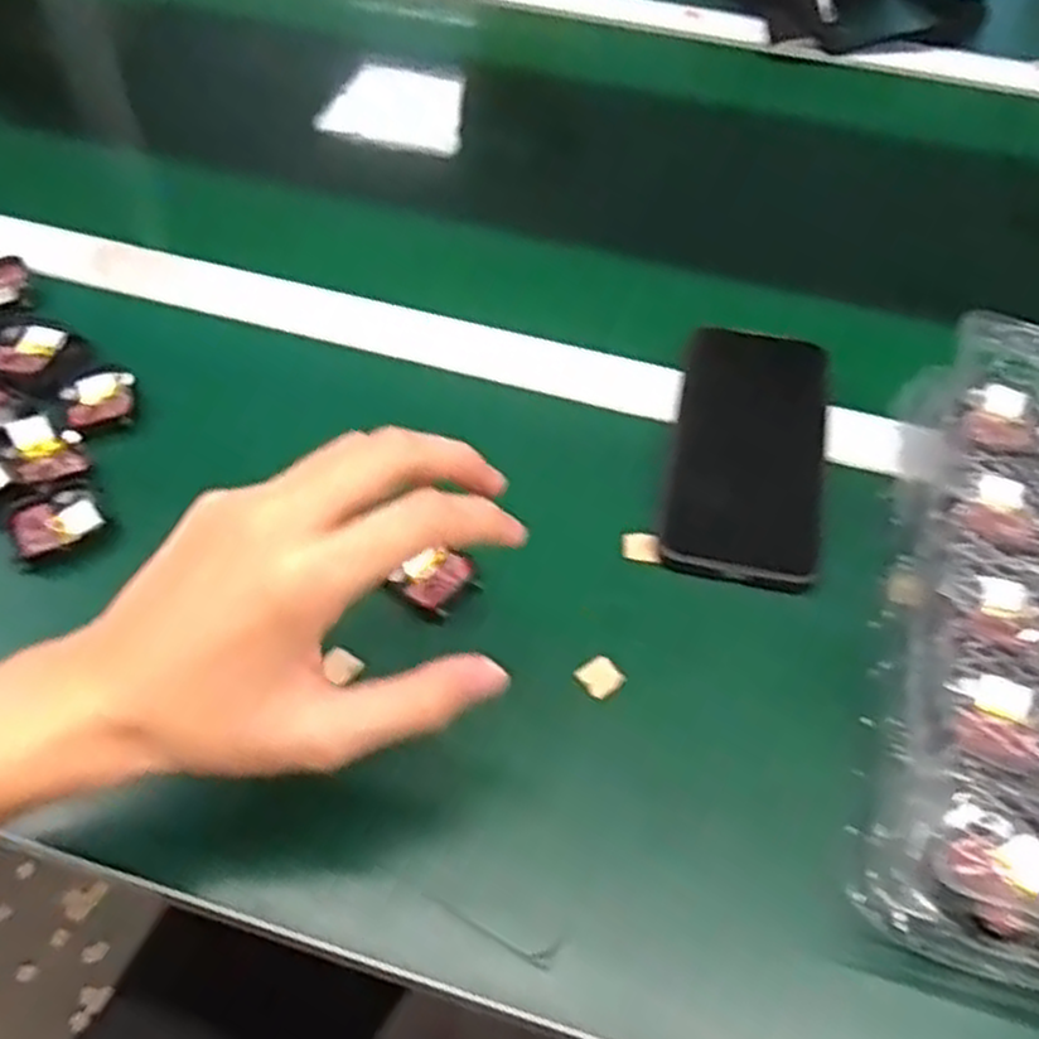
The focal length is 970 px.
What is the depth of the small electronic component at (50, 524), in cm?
46.5
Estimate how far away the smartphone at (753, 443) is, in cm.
49.1
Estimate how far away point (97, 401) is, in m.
0.506
